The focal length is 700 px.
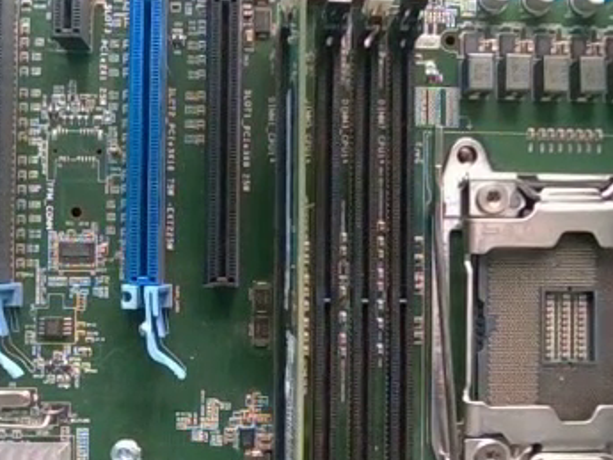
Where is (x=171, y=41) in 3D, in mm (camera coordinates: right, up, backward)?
(-38, 52, -197)

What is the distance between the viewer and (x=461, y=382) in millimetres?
194

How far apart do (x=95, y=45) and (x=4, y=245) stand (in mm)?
61

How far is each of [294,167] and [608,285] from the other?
0.09 metres

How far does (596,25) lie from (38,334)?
0.592 feet

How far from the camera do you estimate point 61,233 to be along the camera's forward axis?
19.0cm

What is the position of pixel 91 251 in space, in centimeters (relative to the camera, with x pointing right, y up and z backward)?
(-5.9, -0.6, -18.9)

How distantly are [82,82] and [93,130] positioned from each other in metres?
0.01

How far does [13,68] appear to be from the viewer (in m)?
0.19

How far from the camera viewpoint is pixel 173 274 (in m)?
0.19

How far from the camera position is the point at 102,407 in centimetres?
18.7

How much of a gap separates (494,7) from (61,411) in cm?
16.5

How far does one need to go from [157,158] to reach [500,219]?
0.09m

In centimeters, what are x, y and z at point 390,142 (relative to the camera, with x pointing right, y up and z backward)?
(2.3, 2.4, -19.8)

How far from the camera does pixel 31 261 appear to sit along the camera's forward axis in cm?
18.8

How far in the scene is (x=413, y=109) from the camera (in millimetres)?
198

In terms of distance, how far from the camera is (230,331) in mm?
192

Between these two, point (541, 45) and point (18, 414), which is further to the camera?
point (541, 45)

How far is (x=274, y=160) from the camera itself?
0.645ft
